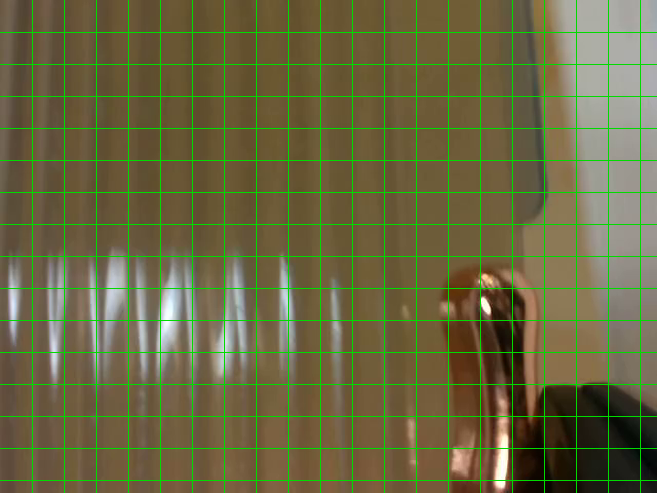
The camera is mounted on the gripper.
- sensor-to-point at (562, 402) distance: 111 mm.
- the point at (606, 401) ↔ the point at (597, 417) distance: 8 mm.
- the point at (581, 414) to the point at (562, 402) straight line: 6 mm.
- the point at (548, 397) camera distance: 112 mm.
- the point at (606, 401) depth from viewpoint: 112 mm.
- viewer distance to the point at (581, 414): 105 mm.
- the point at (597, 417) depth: 105 mm.
